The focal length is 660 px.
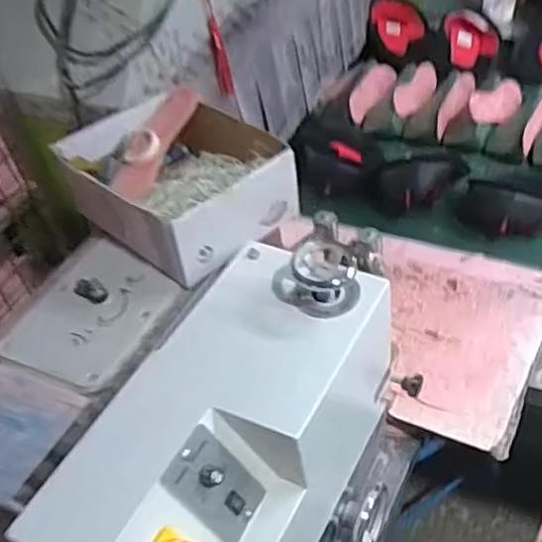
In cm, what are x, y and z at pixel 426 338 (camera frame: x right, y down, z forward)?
(23.0, 10.0, 95.8)

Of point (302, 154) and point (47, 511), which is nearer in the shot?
point (47, 511)

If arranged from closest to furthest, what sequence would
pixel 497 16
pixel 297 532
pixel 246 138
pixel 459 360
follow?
pixel 297 532
pixel 246 138
pixel 459 360
pixel 497 16

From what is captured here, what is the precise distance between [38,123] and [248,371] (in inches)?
21.74

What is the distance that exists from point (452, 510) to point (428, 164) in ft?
2.642

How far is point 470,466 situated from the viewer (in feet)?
4.864

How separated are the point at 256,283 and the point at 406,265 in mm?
434

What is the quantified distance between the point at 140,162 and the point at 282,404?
365 mm

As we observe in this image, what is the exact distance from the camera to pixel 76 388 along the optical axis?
66.2 cm

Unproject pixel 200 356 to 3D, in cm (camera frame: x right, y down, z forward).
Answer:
(-6.8, 8.5, 66.0)

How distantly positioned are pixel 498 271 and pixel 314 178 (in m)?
0.448

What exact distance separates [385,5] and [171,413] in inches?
53.40

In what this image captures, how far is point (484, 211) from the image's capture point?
1.134 m

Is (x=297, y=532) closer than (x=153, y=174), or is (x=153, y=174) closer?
(x=297, y=532)

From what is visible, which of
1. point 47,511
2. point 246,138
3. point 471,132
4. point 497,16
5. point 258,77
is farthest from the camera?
point 497,16

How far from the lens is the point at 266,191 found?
737 mm

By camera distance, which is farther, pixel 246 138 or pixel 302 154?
pixel 302 154

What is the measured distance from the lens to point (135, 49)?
0.883 metres

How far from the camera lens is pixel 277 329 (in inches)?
26.52

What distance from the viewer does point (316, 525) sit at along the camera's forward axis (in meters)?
0.685

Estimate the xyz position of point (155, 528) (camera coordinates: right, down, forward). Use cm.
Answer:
(-9.5, 21.2, 54.4)

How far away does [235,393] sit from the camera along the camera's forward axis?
645mm

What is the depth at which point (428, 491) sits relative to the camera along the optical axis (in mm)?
1477
